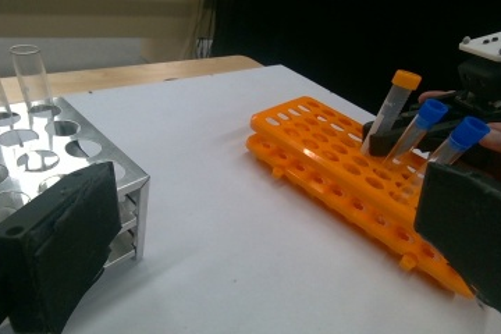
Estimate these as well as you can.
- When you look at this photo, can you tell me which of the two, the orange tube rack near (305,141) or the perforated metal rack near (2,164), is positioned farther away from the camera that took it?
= orange tube rack
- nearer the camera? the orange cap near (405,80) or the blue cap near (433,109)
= blue cap
